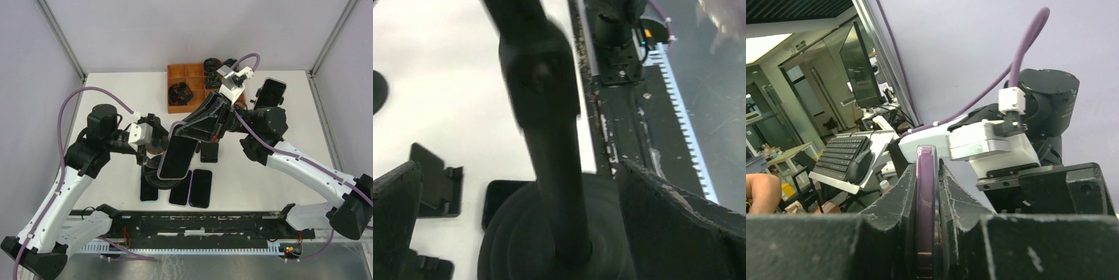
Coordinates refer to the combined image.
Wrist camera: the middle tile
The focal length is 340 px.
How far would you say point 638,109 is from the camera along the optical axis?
1.759 feet

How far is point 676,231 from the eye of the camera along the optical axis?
3.77 inches

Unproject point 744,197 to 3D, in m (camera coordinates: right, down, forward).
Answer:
(0.238, 0.074, 0.468)

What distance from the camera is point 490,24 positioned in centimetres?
63.9

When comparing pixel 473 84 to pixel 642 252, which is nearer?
pixel 642 252

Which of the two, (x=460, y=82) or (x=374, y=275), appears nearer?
(x=374, y=275)

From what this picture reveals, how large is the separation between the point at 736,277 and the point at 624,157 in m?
0.433

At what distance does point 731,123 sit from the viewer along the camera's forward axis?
522mm

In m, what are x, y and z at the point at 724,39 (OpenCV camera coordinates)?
(0.280, -0.172, 0.602)

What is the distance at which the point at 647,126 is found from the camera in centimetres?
52.1

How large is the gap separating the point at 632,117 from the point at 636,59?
0.111 m

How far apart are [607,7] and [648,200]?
1.423 ft

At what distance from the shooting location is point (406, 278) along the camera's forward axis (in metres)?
0.376

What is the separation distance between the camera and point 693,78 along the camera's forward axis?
0.564 metres

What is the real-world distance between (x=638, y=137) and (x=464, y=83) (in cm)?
30.0

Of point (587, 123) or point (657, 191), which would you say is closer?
point (657, 191)

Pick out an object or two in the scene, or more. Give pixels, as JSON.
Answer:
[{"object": "stand", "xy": [553, 250]}]

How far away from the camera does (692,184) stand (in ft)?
1.563
